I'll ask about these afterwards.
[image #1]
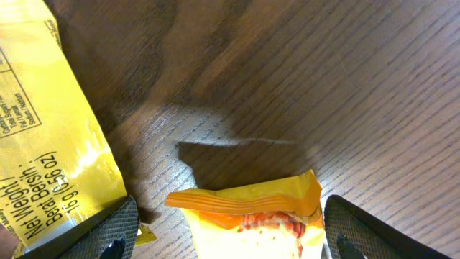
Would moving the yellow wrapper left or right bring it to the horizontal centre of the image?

right

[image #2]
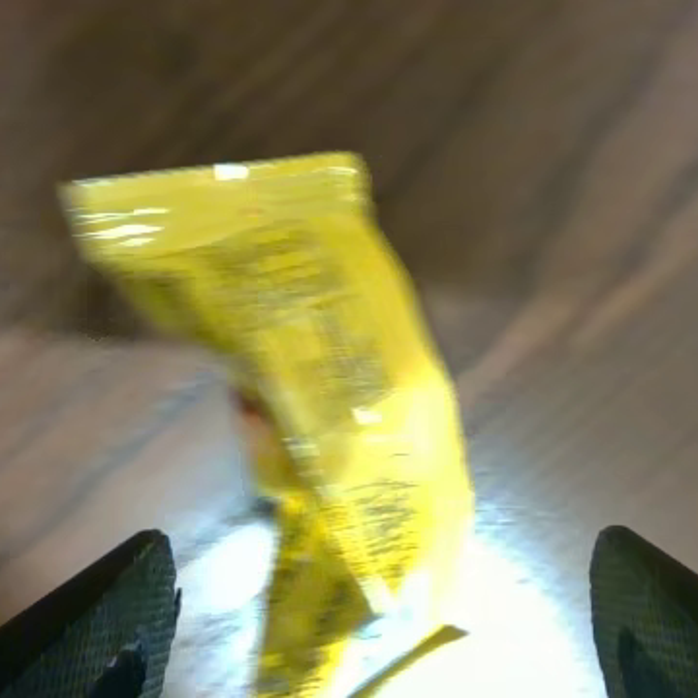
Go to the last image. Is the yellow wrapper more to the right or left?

left

